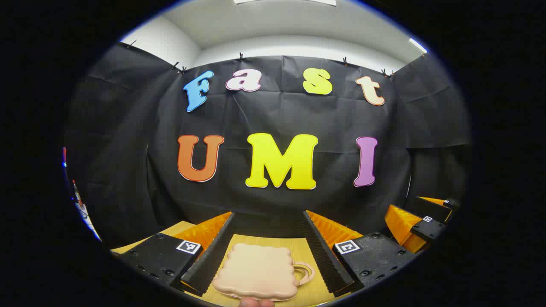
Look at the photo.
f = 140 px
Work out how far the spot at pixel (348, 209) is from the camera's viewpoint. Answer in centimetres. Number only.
58.8
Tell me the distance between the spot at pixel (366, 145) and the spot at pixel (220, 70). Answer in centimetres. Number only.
102.9
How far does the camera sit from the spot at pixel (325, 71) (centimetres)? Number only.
68.2
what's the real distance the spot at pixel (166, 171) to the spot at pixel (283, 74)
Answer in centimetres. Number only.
94.4
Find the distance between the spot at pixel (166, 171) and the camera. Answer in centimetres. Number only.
63.1
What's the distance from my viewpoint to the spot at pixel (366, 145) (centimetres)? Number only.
61.0
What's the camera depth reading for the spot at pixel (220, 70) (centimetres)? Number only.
70.5
